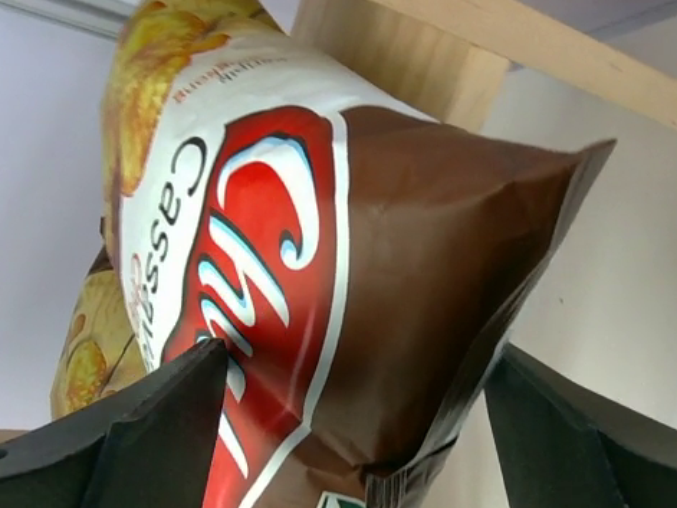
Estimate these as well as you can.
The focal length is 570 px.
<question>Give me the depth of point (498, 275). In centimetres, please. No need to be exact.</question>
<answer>10 cm</answer>
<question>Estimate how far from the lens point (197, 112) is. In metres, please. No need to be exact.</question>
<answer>0.16 m</answer>
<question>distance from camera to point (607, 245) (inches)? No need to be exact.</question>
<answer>14 in</answer>
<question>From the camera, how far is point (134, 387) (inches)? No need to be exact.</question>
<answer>4 in</answer>
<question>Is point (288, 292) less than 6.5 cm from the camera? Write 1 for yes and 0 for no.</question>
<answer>0</answer>
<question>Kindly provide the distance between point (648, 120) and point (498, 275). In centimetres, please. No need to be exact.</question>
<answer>32 cm</answer>
